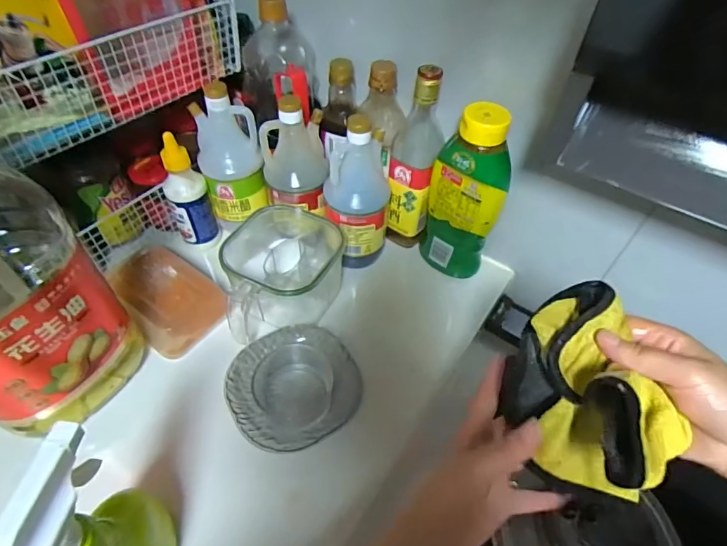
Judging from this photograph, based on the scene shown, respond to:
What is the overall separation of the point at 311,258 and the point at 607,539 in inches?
19.13

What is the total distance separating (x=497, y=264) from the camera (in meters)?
0.641

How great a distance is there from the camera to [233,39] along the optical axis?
579 mm

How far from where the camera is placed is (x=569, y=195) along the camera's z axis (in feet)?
1.979

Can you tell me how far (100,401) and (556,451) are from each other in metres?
0.476

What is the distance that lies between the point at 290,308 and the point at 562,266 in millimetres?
402

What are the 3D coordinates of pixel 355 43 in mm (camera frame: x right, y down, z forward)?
(-12, -338, 637)

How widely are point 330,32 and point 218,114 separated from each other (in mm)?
206

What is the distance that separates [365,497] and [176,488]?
0.203 metres

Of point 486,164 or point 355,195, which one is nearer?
point 486,164

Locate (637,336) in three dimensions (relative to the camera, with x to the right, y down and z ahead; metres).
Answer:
(0.198, 0.046, 0.312)

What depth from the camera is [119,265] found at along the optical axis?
61.2 centimetres

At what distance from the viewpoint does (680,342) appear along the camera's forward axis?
297 millimetres

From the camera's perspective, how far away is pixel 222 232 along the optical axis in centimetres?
66.7

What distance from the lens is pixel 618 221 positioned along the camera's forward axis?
58.3cm

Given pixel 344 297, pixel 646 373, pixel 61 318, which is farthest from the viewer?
pixel 344 297

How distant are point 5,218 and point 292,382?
33.3 centimetres

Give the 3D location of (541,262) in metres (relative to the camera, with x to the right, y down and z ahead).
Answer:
(0.267, -0.016, 0.647)

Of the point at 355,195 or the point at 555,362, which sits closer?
the point at 555,362

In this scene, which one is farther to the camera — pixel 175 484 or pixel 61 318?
pixel 175 484

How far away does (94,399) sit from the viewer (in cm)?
49.0

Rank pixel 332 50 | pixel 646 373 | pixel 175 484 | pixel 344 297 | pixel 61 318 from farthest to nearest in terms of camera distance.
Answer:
pixel 344 297 → pixel 332 50 → pixel 175 484 → pixel 61 318 → pixel 646 373

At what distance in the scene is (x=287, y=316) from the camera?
1.854ft
